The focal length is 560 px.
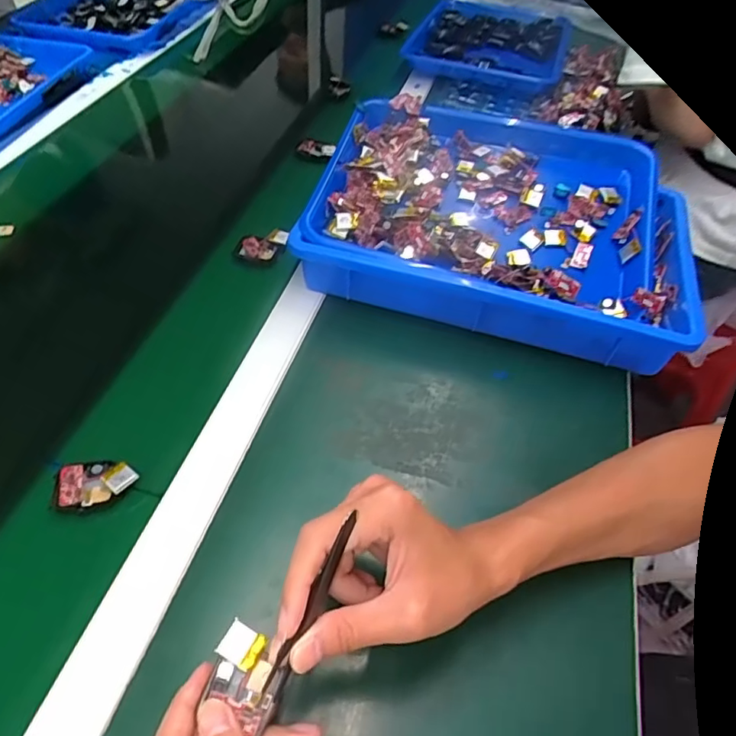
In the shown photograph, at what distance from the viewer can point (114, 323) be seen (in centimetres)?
136.1

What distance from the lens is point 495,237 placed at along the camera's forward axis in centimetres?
55.5

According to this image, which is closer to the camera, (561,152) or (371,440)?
(371,440)

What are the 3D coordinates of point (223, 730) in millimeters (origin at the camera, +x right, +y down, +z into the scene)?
(-71, 179, 276)

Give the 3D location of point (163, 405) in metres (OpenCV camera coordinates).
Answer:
(-0.233, 0.042, 0.634)

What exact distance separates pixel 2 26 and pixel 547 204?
2.998 ft

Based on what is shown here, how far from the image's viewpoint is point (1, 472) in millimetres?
1257

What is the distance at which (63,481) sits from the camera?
0.404 meters

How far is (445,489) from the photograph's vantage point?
1.403ft

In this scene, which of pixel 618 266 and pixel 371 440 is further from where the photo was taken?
pixel 618 266

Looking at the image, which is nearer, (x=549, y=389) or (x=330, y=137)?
(x=549, y=389)

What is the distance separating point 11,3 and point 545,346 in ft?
8.542

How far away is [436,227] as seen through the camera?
551 mm

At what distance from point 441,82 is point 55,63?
1.923 ft

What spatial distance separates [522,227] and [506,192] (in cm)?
4.8

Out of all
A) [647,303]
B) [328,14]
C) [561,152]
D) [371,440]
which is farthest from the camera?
[328,14]

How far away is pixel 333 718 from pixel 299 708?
0.021 metres

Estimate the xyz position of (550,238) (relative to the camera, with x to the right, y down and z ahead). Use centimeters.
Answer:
(18.4, -13.0, 56.2)

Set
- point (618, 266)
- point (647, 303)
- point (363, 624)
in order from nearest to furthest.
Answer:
point (363, 624), point (647, 303), point (618, 266)

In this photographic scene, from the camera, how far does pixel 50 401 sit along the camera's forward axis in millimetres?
1292

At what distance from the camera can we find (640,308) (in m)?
0.504

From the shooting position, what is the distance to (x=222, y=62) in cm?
113.7

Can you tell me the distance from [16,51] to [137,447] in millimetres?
654
